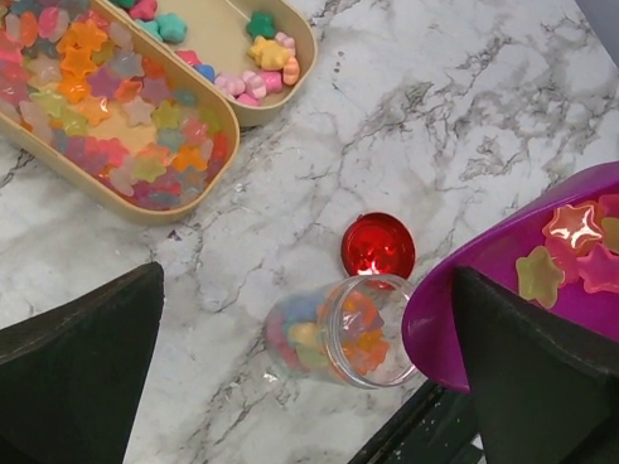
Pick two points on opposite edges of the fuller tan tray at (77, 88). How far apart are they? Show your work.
Physical size: about 10.8 cm
Opposite edges: (31, 152), (129, 18)
Size in the image = sqrt((129 - 31)^2 + (152 - 18)^2) = 166 px
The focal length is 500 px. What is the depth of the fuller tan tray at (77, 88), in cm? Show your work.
Distance = focal length * physical size / size in the image = 500 * 10.8 / 166 = 32.5 cm
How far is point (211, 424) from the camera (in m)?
0.331
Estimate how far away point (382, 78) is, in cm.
46.4
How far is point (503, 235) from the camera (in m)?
0.156
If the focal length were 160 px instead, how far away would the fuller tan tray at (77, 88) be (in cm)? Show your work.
Distance = focal length * physical size / size in the image = 160 * 10.8 / 166 = 10.4 cm
